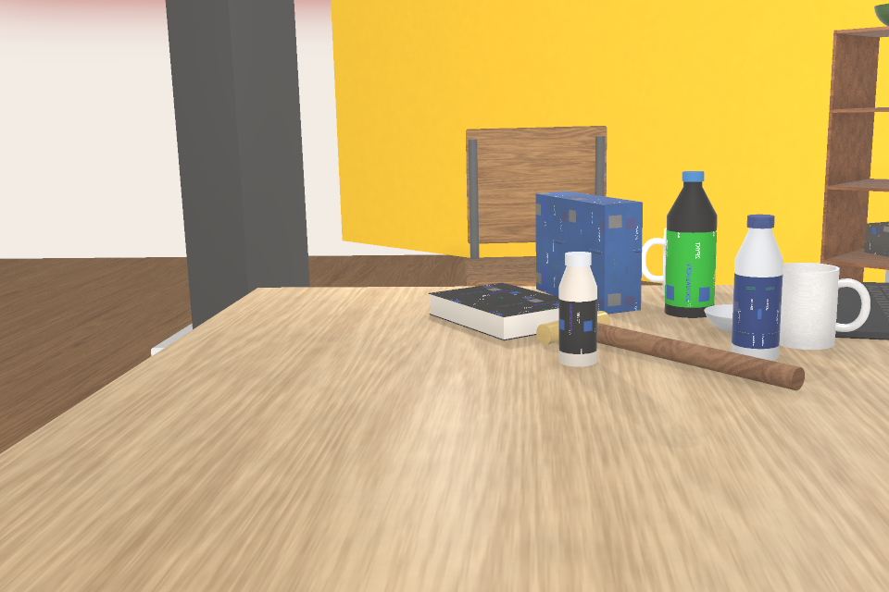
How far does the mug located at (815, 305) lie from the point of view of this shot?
43.0 in
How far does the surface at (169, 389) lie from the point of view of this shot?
39.7 in
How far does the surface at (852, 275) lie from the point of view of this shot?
112.6 in
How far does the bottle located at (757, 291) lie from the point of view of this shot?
41.1 in
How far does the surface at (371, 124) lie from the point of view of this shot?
241.8 in
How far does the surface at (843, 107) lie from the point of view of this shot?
104.5 in
